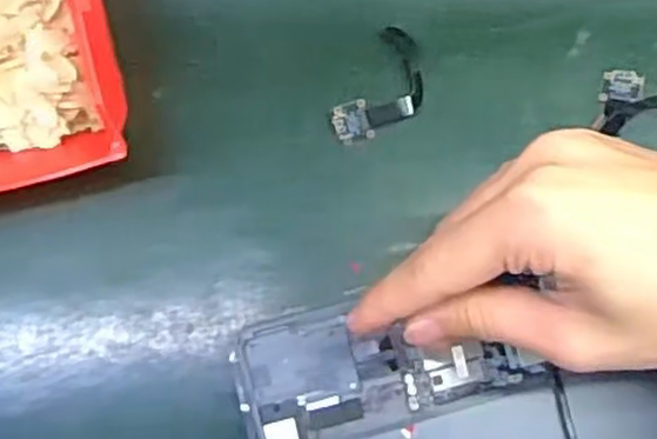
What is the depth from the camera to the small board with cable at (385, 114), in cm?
43.4
